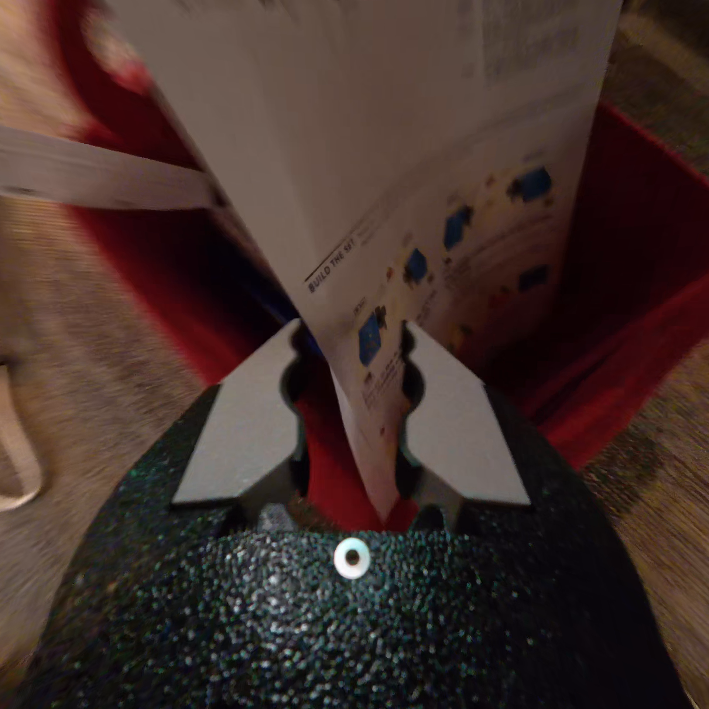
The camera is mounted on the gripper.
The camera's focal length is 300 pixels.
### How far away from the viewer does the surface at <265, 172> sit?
The camera is 9.4 centimeters from the surface at <265, 172>.

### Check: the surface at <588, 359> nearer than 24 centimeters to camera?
Yes.

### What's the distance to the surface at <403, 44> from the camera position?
The surface at <403, 44> sits about 11.1 centimeters away.

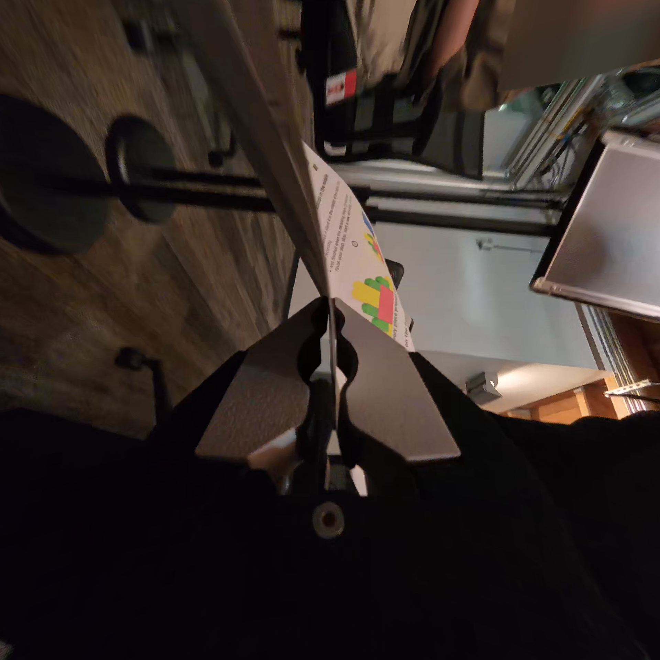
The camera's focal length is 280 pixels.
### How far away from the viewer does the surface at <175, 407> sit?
The camera is 7.7 centimeters from the surface at <175, 407>.

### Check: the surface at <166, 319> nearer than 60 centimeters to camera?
No.

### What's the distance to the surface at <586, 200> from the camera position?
The surface at <586, 200> sits about 44.8 centimeters away.

